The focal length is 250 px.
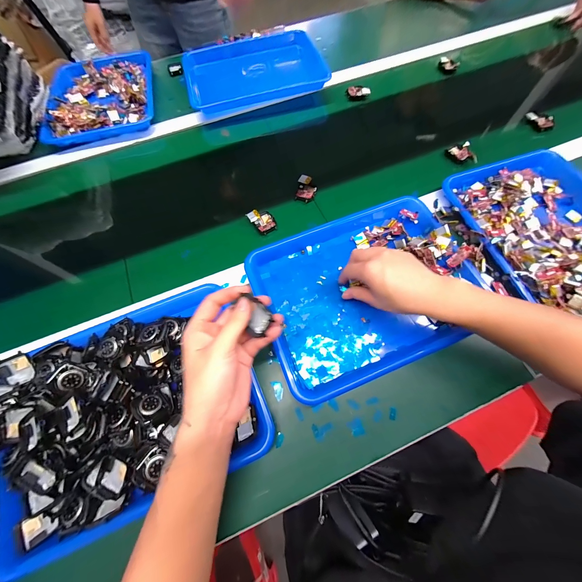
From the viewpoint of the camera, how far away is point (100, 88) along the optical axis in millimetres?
618

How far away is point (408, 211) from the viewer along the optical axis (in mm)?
438

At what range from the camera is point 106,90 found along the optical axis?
0.617 m

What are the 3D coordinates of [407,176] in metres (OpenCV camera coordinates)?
(0.380, -0.376, 0.810)

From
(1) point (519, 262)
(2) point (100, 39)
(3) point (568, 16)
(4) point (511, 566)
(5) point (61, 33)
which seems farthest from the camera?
(5) point (61, 33)

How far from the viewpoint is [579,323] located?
0.802 ft

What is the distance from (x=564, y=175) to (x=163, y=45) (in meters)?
1.278

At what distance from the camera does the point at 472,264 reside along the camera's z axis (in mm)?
383

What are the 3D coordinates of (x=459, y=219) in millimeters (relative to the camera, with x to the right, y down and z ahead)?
(297, -127, 437)

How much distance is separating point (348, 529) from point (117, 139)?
0.866 metres

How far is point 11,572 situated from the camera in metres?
0.268

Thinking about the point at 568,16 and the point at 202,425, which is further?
the point at 568,16

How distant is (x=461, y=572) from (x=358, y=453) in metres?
0.138

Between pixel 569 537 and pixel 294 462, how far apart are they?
0.259 metres

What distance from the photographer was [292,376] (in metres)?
0.334

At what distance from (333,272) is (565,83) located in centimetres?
118.8

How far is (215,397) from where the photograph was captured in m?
0.216

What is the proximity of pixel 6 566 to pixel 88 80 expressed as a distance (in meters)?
0.930

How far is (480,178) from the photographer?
46.6 cm

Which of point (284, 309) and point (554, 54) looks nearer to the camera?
point (284, 309)

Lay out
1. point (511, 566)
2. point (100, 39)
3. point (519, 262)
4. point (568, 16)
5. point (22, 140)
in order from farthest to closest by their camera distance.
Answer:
point (100, 39) > point (568, 16) > point (22, 140) > point (519, 262) > point (511, 566)

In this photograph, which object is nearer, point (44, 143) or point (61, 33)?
point (44, 143)

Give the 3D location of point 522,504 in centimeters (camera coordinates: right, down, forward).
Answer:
(22.8, 21.1, 24.4)
